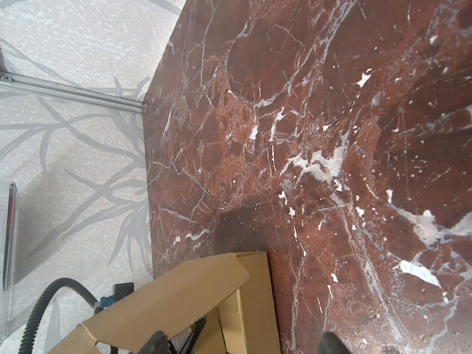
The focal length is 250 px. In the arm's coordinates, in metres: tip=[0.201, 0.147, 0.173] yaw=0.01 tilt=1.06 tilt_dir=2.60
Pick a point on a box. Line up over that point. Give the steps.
Box: at (165, 307)
Spot straight below the gripper: (418, 273)
Gap right in the image: about -0.167 m
Gap up in the image: about -0.047 m
Image right, in the arm's axes = (cos(yaw), sin(yaw)) = (cos(0.01), sin(0.01)) = (1.000, 0.010)
Image up, in the arm's axes = (-sin(yaw), cos(yaw)) = (-0.010, 1.000)
Move = gap right * image right + gap up * image up = -0.167 * (1.000, 0.010) + (-0.047) * (-0.010, 1.000) = (-0.167, -0.049) m
New position = tip + move = (0.201, 0.147) + (-0.167, -0.049) = (0.034, 0.098) m
Length of the move = sqrt((-0.167)^2 + (-0.049)^2) = 0.174 m
Lined up before the move (within 0.02 m)? 0.174 >= 0.02, so no
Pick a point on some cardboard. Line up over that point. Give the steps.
Cardboard: at (233, 328)
Spot straight below the gripper: (418, 273)
Gap right in the image: about -0.248 m
Gap up in the image: about -0.135 m
Image right, in the arm's axes = (cos(yaw), sin(yaw)) = (cos(0.01), sin(0.01)) = (1.000, 0.010)
Image up, in the arm's axes = (-sin(yaw), cos(yaw)) = (-0.010, 1.000)
Move = gap right * image right + gap up * image up = -0.248 * (1.000, 0.010) + (-0.135) * (-0.010, 1.000) = (-0.247, -0.137) m
New position = tip + move = (0.201, 0.147) + (-0.247, -0.137) = (-0.046, 0.010) m
Length of the move = sqrt((-0.247)^2 + (-0.137)^2) = 0.282 m
Lined up before the move (within 0.02 m)? 0.282 >= 0.02, so no
